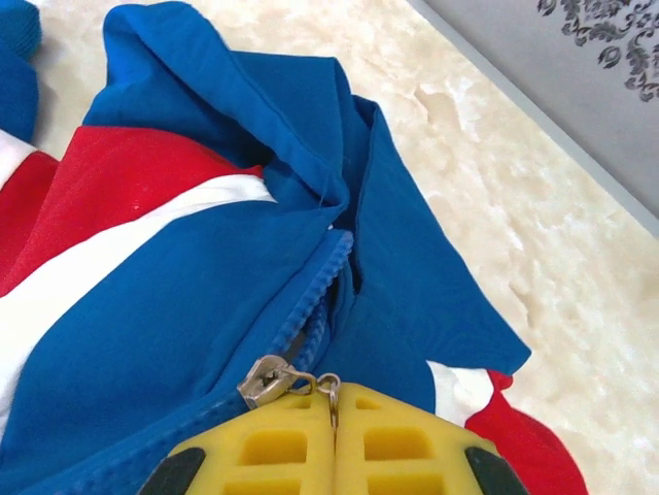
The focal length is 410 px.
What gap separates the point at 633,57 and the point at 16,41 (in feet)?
1.32

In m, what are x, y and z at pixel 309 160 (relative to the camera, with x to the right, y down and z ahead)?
(-0.010, -0.045, 0.200)

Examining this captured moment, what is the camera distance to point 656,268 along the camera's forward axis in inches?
10.64

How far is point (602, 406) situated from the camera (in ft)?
0.76

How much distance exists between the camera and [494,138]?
0.975 ft

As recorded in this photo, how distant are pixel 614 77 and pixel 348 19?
8.01 inches

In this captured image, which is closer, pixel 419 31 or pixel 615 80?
pixel 615 80

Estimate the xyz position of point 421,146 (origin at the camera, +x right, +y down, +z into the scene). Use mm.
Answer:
(65, -74, 287)

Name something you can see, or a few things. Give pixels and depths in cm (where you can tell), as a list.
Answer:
- collar (299, 155): 20.0 cm
- pull ring (330, 386)
- slider (266, 380): 8.4 cm

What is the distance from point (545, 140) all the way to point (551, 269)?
0.10 metres

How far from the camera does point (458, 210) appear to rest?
0.27m

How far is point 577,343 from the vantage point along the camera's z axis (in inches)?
9.62

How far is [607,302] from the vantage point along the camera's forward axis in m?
0.26

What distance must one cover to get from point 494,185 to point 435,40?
138mm

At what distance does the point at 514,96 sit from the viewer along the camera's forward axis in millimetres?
325

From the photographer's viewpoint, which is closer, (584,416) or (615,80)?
(584,416)

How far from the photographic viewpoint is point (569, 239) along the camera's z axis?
10.69 inches
